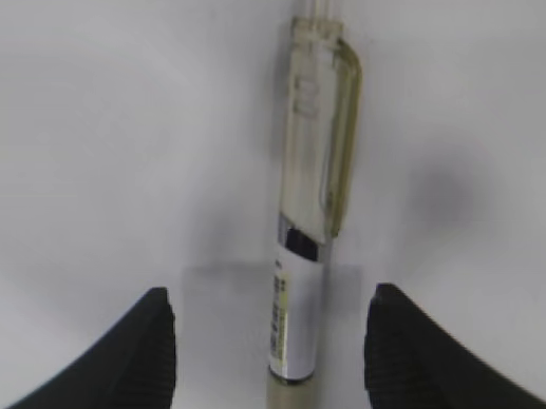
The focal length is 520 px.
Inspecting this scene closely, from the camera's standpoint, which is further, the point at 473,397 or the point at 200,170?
the point at 200,170

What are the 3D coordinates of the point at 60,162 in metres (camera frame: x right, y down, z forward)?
(-0.051, -0.010, 0.126)

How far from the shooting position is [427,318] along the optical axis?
0.326 ft

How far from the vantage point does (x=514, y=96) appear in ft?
0.379

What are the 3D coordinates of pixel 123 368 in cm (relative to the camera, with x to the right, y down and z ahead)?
(-2.4, 2.6, 8.3)

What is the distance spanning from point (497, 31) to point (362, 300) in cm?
7.1

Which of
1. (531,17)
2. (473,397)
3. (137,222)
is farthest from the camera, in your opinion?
(137,222)

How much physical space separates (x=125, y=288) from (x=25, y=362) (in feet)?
0.125

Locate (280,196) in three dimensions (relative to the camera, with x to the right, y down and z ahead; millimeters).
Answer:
(2, -2, 121)

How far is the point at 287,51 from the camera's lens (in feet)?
0.375

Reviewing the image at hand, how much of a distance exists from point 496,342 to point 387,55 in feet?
0.260

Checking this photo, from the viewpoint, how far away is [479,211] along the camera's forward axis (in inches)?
4.91

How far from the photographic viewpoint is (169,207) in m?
0.128

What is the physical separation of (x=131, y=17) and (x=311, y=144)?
0.049m

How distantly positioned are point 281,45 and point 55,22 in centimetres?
5.1

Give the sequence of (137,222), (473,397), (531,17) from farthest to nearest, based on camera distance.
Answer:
1. (137,222)
2. (531,17)
3. (473,397)

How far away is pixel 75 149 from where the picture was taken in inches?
4.91

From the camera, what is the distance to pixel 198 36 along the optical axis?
0.376 feet

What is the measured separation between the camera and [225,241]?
0.130m

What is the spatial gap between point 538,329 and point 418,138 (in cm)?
6.0

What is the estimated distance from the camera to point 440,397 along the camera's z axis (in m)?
0.076

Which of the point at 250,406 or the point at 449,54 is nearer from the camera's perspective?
the point at 449,54

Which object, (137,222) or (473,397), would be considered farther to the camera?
(137,222)
